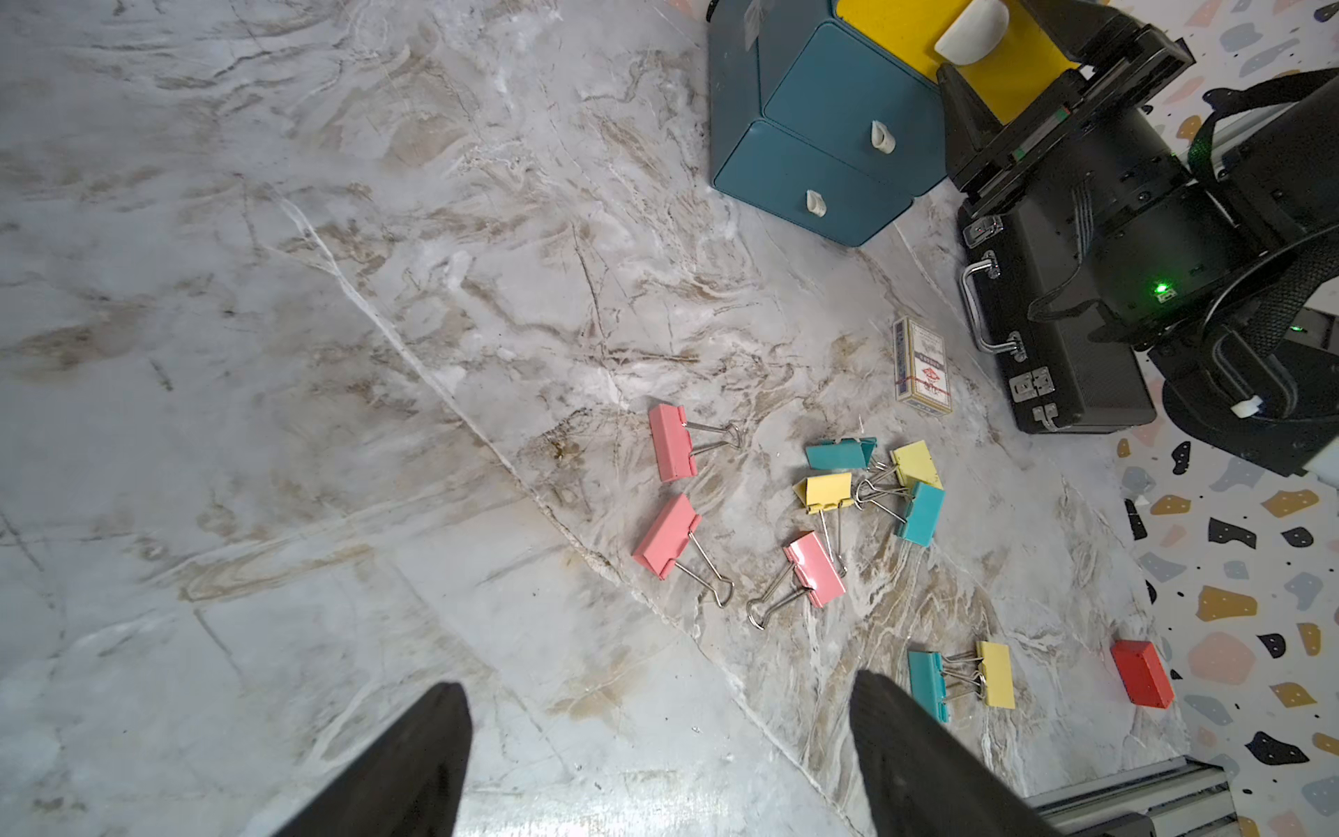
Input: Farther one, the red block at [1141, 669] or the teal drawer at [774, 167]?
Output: the red block
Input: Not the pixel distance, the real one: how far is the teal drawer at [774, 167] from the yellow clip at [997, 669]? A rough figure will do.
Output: about 18 inches
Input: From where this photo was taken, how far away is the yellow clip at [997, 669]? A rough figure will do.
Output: about 17 inches
